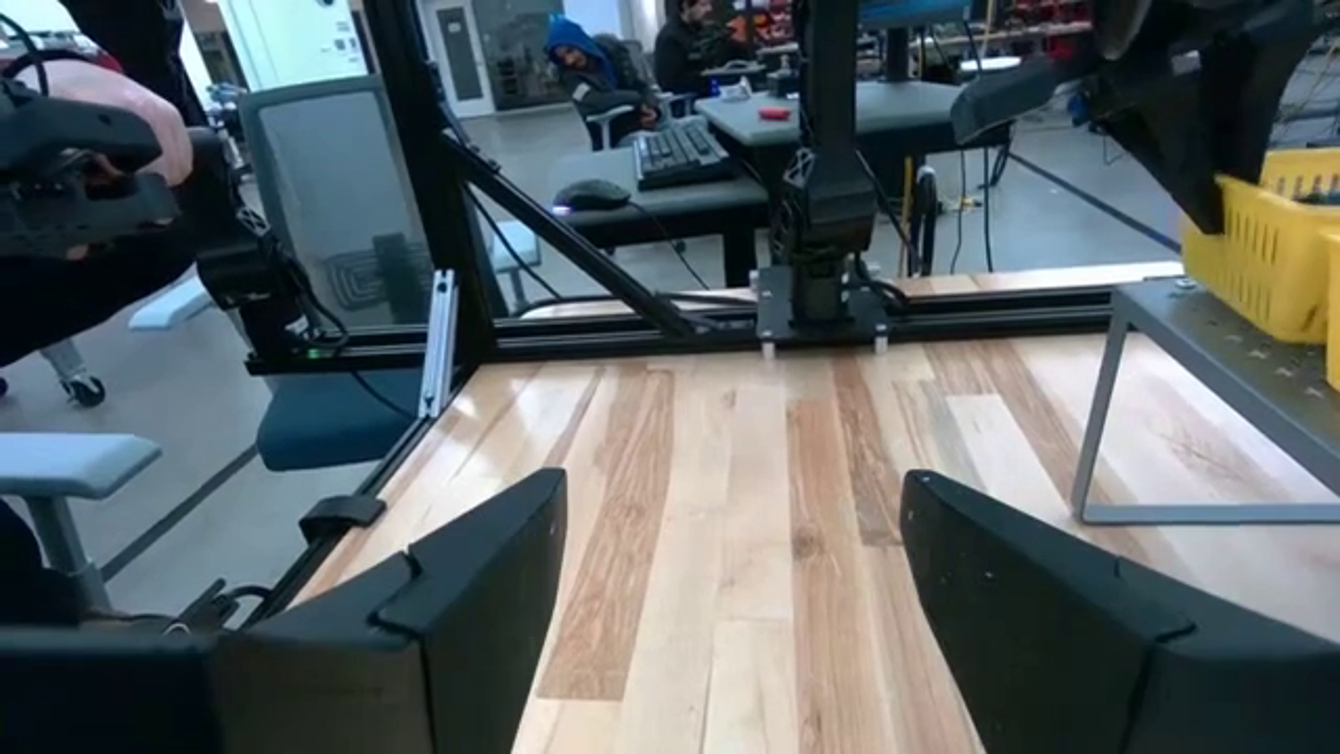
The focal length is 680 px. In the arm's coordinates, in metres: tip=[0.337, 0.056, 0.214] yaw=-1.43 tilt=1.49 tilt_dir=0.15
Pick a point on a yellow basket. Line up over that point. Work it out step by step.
Yellow basket: pixel (1263, 264)
Spot straight below the gripper: below the image
Error right in the image: about 0.231 m
Error up in the image: about 0.182 m
Image right, in the arm's axes = (cos(yaw), sin(yaw)) = (cos(-1.43), sin(-1.43)) = (0.140, -0.990)
Image up, in the arm's axes = (-sin(yaw), cos(yaw)) = (0.990, 0.140)
Move = error right * image right + error up * image up = 0.231 * (0.140, -0.990) + 0.182 * (0.990, 0.140) = (0.213, -0.203) m
Goal = tip + move = (0.337, 0.056) + (0.213, -0.203) = (0.550, -0.147) m
Length of the move = sqrt(0.213^2 + (-0.203)^2) = 0.294 m
Already lined up (within 0.02 m)? 0.294 >= 0.02, so no
